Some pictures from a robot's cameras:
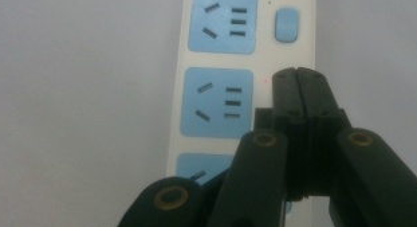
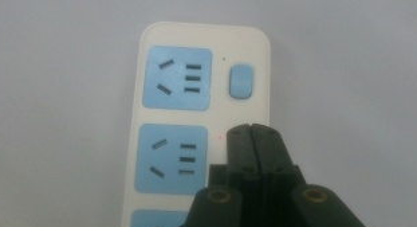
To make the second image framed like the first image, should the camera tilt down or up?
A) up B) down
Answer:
B
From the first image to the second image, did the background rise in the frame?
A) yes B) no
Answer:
B
